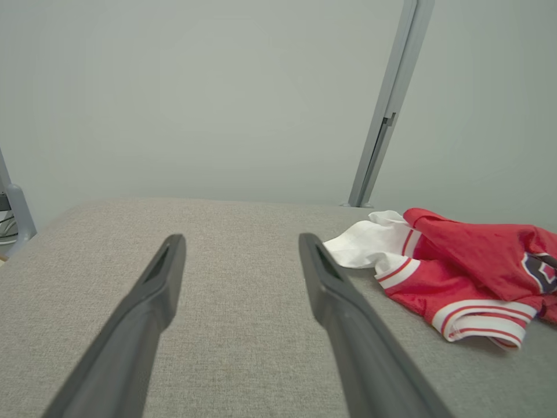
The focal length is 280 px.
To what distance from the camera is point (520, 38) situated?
28.37 inches

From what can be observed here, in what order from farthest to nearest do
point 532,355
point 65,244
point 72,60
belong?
point 72,60, point 65,244, point 532,355

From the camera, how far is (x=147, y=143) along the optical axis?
716 mm

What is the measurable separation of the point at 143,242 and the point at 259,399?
246 millimetres

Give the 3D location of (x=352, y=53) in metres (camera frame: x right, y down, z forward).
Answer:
(0.170, -0.361, 0.689)

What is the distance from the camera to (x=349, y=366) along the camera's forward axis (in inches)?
2.51

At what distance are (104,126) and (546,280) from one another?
85.6cm

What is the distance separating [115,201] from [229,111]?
36.3 cm

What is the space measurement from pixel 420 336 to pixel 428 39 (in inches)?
27.50

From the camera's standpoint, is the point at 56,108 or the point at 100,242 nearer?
the point at 100,242

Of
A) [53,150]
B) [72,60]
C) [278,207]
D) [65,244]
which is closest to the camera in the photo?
[65,244]

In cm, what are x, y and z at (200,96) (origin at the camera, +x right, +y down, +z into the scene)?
(-19.0, -27.4, 68.4)

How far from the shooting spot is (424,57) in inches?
28.33

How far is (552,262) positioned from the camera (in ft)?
1.006

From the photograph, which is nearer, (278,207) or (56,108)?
(278,207)

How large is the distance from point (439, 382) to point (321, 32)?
68.6 cm

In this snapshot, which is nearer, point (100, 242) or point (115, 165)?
point (100, 242)

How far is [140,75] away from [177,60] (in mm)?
95

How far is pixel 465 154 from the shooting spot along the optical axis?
0.855 metres

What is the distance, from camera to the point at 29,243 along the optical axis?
0.358 m

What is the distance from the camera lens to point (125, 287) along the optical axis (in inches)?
11.31

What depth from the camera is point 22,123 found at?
645 mm

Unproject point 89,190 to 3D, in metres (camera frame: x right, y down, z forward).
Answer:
(-0.537, -0.054, 0.753)
